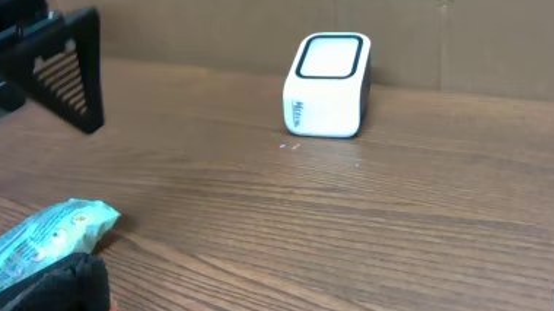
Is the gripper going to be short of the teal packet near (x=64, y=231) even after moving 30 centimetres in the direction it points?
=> Nope
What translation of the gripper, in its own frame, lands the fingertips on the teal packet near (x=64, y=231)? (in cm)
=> The TCP reaches the teal packet near (x=64, y=231) after a tool-frame translation of 21.3 centimetres left, 17.2 centimetres down and 22.2 centimetres forward.
